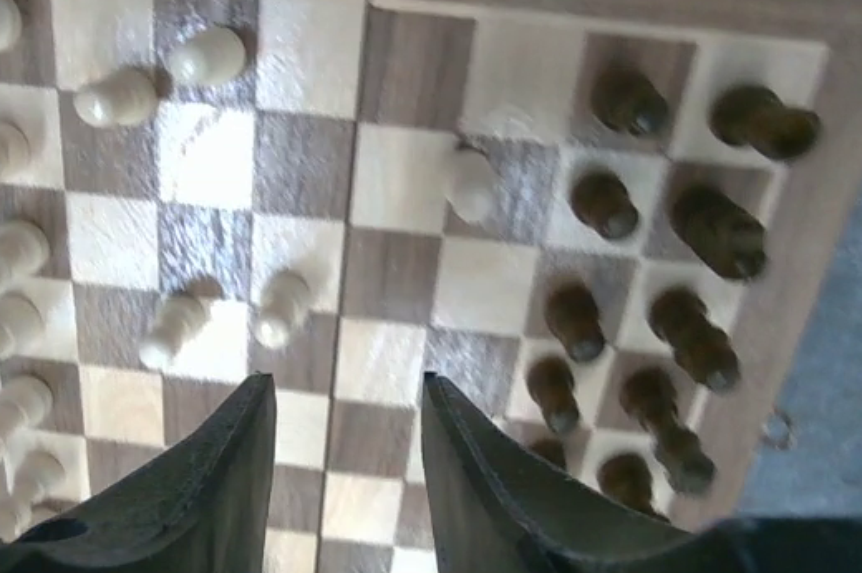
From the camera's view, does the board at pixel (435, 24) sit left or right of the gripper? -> right
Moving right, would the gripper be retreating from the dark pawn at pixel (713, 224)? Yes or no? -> No.
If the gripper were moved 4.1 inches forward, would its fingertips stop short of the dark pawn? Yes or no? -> No.
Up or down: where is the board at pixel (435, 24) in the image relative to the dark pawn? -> up
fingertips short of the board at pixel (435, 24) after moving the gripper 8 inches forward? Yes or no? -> No.
